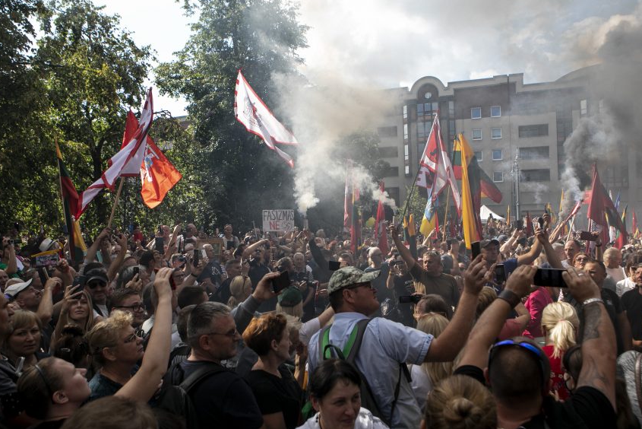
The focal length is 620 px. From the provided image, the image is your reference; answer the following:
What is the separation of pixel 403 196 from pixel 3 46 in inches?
1988

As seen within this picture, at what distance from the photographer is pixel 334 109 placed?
31972 millimetres

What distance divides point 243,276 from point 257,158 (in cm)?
2030

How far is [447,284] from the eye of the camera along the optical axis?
292 inches

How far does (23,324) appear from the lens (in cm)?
416

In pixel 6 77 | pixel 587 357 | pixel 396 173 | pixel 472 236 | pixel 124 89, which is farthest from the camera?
pixel 396 173

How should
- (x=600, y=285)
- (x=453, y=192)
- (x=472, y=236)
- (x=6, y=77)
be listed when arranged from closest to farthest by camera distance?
1. (x=600, y=285)
2. (x=472, y=236)
3. (x=453, y=192)
4. (x=6, y=77)

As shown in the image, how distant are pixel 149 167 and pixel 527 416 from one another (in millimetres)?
9708

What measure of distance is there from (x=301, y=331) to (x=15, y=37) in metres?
15.6

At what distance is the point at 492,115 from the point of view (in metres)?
62.2

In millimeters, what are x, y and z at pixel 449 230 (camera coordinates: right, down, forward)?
(5329, 679, 25541)

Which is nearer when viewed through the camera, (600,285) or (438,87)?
(600,285)

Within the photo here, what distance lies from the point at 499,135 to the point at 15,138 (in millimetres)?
52753

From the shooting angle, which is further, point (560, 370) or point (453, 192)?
point (453, 192)

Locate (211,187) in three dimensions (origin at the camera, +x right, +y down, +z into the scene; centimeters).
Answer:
(-496, -122, 2798)

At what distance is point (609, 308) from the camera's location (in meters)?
5.33

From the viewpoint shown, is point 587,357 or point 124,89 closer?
point 587,357

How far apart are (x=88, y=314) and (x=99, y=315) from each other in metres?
0.68

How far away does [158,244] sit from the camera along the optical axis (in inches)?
488

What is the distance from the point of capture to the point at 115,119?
78.2 ft

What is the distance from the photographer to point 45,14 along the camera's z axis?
60.9 feet

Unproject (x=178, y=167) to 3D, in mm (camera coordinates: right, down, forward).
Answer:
(-6835, -2247, 29684)

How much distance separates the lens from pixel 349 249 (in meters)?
15.2
